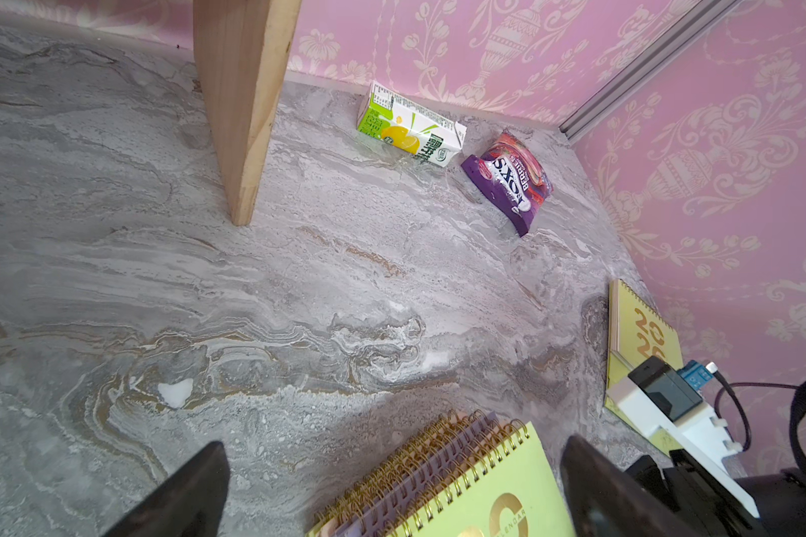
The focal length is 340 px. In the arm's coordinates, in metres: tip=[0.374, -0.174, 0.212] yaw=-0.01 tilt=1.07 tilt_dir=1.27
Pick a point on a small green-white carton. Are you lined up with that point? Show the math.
Small green-white carton: pixel (395, 120)
Going straight down, the gripper lands at: (268, 464)
Gap right in the image ≈ 0.078 m
Gap up in the image ≈ 0.341 m
Image right, in the arm's axes = (cos(yaw), sin(yaw)) = (cos(-0.01), sin(-0.01)) = (1.000, -0.010)
Image up, in the arm's axes = (-sin(yaw), cos(yaw)) = (0.010, 1.000)
Move = gap right × image right + gap up × image up = 0.078 × (1.000, -0.010) + 0.341 × (0.010, 1.000) = (0.081, 0.340) m
New position = tip + move = (0.374, -0.174) + (0.081, 0.340) = (0.455, 0.166) m
Distance to move = √(0.081² + 0.340²) = 0.350 m
Lined up (within 0.02 m)? 0.350 ≥ 0.02, so no
